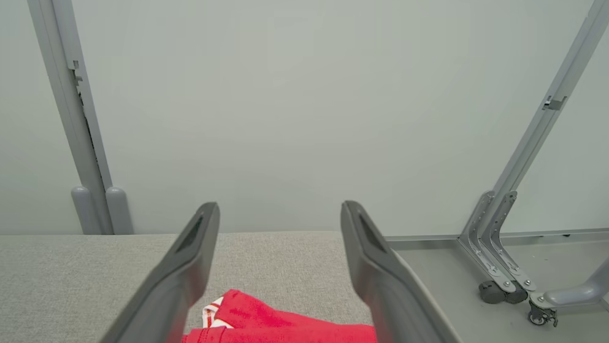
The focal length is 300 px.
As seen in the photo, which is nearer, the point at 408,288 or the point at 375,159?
the point at 408,288

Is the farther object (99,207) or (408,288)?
(99,207)

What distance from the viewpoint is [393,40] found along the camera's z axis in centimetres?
58.7

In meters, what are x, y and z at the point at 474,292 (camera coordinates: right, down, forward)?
(0.447, 0.319, 0.822)

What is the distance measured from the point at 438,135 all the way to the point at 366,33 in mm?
293

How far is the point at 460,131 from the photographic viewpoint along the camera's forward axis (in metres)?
0.723

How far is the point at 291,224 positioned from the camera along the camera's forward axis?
30.48 inches

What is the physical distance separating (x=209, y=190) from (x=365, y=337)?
508 millimetres

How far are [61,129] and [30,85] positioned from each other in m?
0.089

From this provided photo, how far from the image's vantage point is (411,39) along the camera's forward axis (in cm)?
59.3

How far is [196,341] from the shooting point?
0.210 metres

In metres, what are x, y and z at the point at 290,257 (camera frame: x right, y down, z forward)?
(-0.017, 0.105, 0.366)

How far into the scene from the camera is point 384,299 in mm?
74

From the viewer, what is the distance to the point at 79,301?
0.257m

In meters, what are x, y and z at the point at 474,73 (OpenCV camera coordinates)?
(0.343, -0.198, 0.654)

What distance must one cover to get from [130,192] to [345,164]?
1.601 ft

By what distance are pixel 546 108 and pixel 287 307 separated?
0.760 meters

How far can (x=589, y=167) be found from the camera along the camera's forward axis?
866 mm

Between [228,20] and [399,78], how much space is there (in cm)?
34.4

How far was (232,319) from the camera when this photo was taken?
0.807ft

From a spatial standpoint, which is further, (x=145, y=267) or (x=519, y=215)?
(x=519, y=215)

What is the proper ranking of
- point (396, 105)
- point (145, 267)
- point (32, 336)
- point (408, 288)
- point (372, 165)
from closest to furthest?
point (408, 288)
point (32, 336)
point (145, 267)
point (396, 105)
point (372, 165)

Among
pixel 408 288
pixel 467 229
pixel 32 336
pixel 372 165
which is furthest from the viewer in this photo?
pixel 467 229
